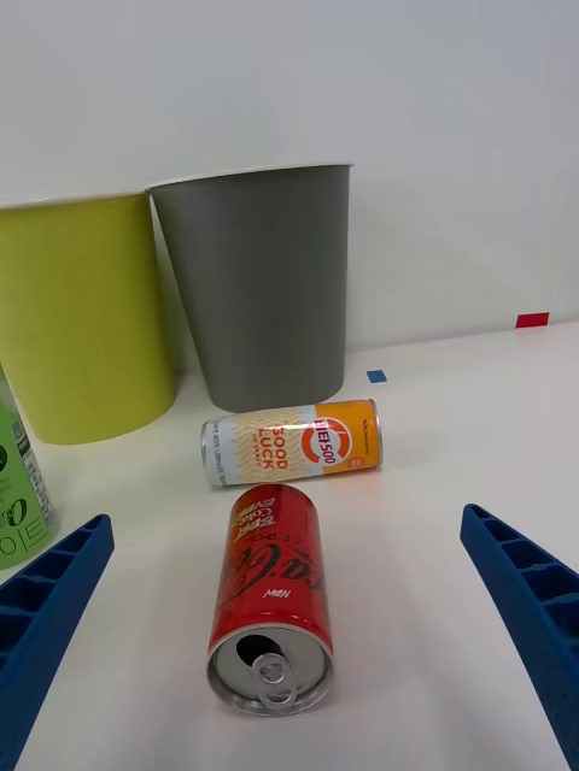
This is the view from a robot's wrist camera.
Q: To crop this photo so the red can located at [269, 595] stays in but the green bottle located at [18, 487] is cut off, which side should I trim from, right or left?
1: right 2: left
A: 2
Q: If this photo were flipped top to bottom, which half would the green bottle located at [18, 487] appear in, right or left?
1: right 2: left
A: 2
